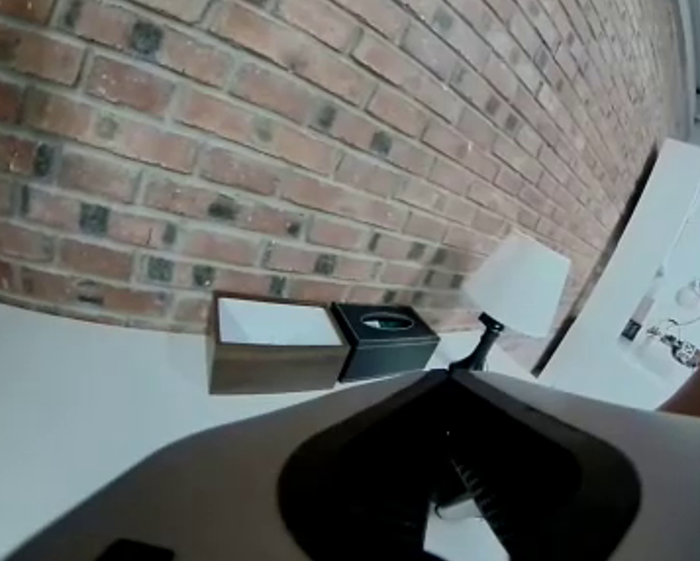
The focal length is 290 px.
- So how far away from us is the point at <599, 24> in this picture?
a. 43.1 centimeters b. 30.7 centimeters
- a
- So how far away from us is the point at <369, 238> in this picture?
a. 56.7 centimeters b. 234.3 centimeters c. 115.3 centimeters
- a
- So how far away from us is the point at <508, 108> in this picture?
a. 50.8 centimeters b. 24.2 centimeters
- a
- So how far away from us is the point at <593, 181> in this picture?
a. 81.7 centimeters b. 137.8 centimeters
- a
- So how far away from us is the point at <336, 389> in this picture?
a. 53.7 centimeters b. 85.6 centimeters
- a
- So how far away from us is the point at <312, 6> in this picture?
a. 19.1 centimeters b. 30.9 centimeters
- b
